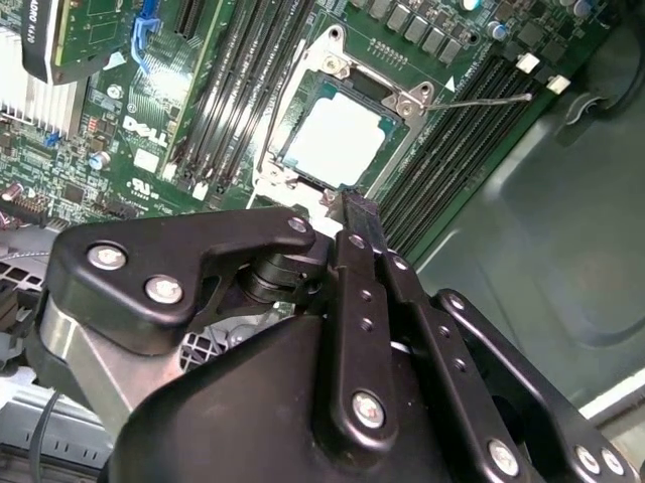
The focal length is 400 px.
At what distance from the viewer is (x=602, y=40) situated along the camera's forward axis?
20.0 centimetres

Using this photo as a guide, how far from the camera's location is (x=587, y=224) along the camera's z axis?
6.52 inches

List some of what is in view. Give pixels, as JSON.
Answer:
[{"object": "thin wire locking lever", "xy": [489, 102]}]

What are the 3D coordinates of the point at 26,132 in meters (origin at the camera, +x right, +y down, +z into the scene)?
(-0.175, -0.063, 0.235)

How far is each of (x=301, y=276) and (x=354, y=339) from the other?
0.126 ft

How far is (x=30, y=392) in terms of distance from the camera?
0.247m

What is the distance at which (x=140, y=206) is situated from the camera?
26.1 cm

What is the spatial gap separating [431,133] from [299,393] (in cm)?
19.2

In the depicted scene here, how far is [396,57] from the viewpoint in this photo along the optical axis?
20.6cm

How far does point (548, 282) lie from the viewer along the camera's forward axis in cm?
17.0

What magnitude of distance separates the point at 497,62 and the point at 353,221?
133 millimetres

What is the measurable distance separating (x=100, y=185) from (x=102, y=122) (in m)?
0.044

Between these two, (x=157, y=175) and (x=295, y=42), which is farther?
(x=157, y=175)

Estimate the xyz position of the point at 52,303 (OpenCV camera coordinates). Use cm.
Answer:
(-4.9, 1.2, 7.1)

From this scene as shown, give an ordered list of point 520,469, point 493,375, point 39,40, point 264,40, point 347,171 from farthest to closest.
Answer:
point 347,171 → point 264,40 → point 39,40 → point 493,375 → point 520,469

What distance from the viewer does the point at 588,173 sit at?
0.179 m

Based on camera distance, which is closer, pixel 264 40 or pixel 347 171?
pixel 264 40

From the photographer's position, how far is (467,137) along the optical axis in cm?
22.8
